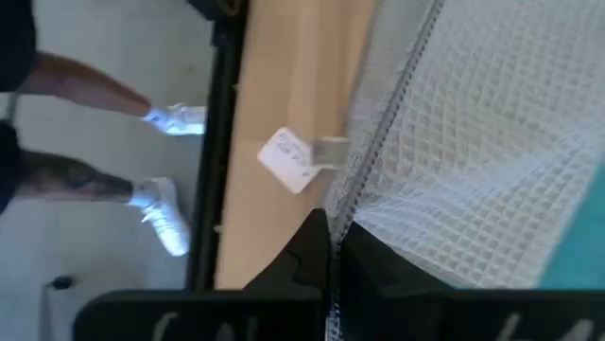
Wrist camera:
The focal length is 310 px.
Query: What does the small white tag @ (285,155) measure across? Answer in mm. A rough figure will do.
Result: around 49 mm
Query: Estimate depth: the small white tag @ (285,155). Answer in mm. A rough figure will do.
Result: around 256 mm
